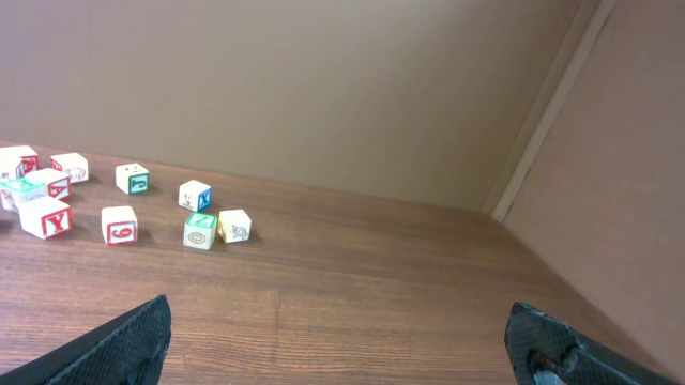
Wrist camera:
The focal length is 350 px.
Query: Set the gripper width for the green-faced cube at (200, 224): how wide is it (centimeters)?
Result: Around 3.3 cm, I'd say.
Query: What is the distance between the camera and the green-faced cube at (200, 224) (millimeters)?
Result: It's 401 mm away.
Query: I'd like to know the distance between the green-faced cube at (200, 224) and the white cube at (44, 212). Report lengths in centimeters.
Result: Estimated: 15.0 cm.
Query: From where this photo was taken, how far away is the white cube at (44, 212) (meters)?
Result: Depth: 0.351 m.
